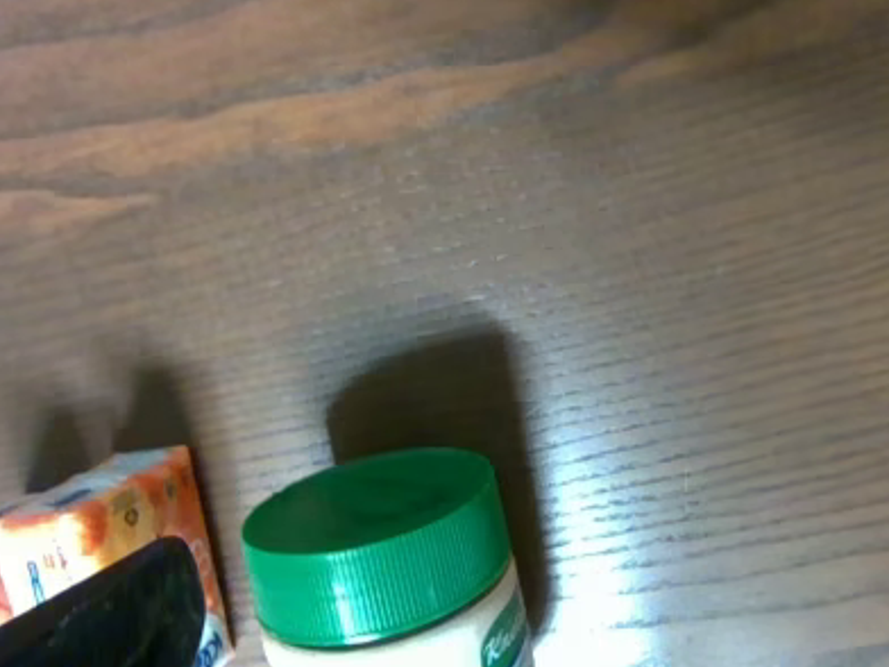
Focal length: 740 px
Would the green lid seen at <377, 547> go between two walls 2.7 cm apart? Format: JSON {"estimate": false}
